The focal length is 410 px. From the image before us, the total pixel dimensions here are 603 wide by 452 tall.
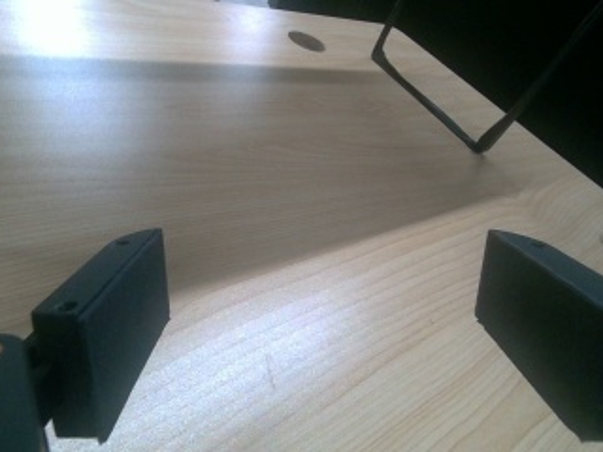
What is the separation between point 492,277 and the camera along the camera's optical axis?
0.317 feet

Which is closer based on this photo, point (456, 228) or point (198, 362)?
point (198, 362)

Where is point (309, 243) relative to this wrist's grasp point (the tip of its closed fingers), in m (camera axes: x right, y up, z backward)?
(-0.001, -0.003, -0.137)

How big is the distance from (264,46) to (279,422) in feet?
1.269

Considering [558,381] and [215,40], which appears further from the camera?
[215,40]

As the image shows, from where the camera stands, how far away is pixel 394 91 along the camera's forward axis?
1.558ft

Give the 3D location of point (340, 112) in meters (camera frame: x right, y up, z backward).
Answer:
(0.036, 0.108, -0.389)

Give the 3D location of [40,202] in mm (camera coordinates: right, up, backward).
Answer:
(-131, 12, -200)

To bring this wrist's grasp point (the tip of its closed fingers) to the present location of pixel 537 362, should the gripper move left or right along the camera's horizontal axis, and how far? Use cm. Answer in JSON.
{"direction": "right", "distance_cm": 4.1}

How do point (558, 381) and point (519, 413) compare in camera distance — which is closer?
point (558, 381)

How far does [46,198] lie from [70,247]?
1.36 inches

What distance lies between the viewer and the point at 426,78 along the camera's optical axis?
55.0 cm

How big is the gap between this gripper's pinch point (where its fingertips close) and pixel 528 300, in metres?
0.050

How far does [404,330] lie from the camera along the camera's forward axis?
0.231m

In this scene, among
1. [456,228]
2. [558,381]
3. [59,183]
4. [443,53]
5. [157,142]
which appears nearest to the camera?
[558,381]

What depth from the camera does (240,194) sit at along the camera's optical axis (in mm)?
258

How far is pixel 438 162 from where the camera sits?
387 mm

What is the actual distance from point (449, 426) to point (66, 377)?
18.8 cm

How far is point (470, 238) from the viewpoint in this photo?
319 millimetres

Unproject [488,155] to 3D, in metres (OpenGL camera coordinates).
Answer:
(0.200, 0.075, -0.443)

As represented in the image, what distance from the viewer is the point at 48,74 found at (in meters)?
0.274

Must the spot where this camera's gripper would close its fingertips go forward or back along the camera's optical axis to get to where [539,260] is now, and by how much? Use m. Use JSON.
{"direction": "back", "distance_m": 0.031}

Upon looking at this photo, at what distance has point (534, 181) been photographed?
1.428 ft

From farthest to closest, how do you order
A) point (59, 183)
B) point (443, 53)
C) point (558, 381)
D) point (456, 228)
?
point (443, 53), point (456, 228), point (59, 183), point (558, 381)

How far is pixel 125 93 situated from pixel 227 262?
0.161 m

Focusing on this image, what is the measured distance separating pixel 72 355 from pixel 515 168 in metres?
0.467

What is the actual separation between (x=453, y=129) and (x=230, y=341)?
1.207ft
